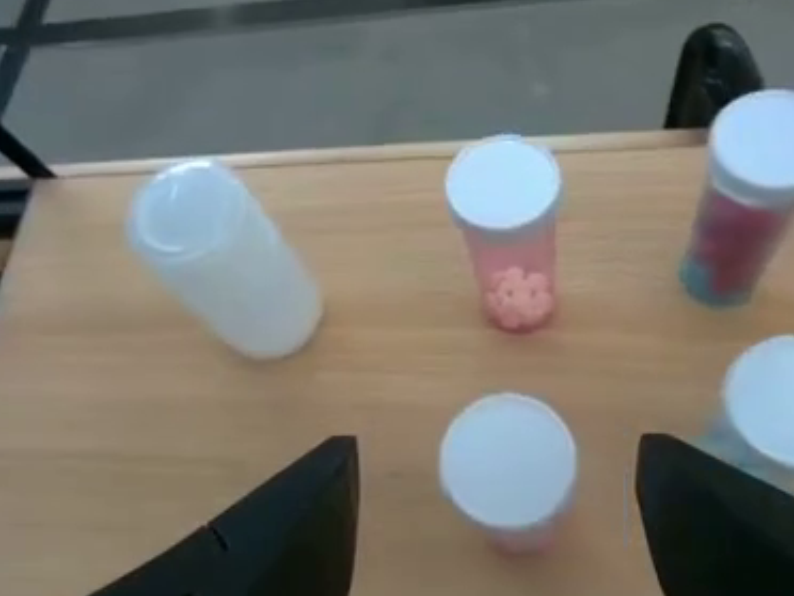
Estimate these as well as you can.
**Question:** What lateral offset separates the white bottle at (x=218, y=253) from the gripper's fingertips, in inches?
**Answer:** 2.7in left, approximately.

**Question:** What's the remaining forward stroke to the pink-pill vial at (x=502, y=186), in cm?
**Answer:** About 6.5cm, forward only.

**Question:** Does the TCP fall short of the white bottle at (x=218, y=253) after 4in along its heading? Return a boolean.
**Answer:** False

